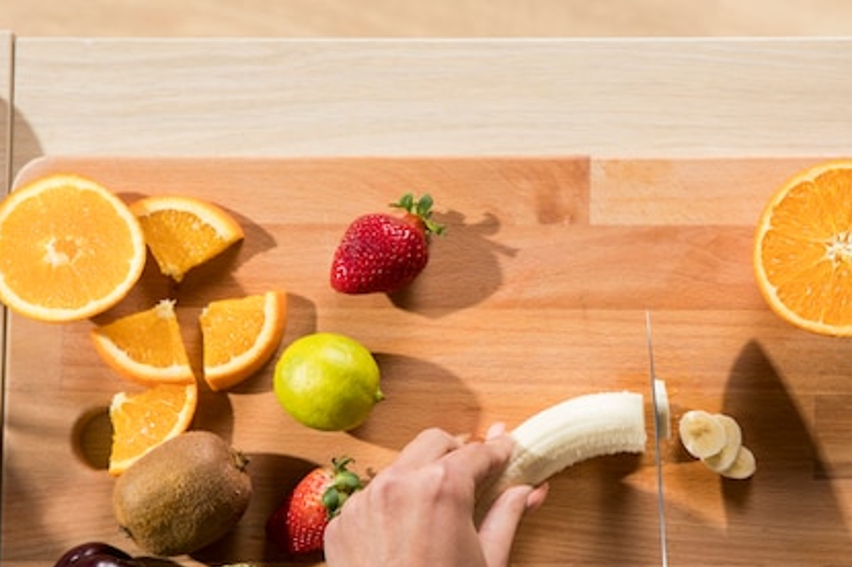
Is the peeled banana at (x=573, y=436) small enough across to fit a 6 cm opening? True or false?
true

Let me know the depth of the halved orange at (x=842, y=249). I need it in cm.
83.9

What depth does the camera see the peeled banana at (x=573, y=436) at (cm)?
85.1

